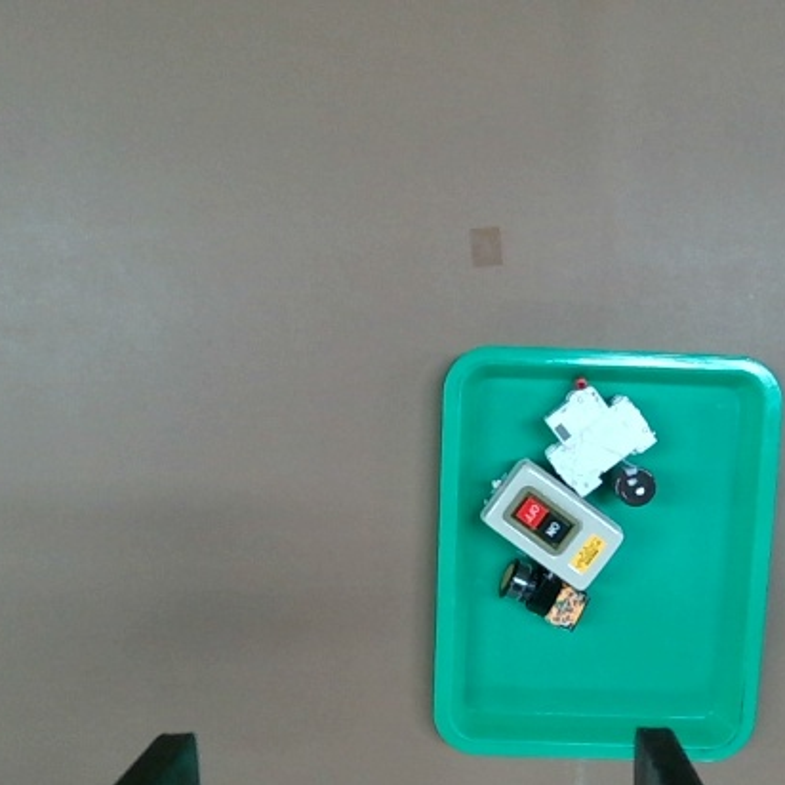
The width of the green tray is 10.3 inches.
